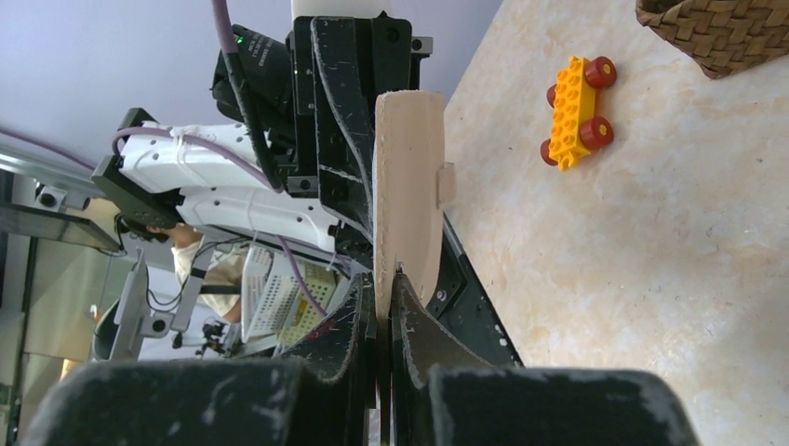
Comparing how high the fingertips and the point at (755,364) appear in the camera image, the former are higher.
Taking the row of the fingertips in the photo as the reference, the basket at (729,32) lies above it.
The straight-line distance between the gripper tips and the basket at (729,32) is 26.1 centimetres.
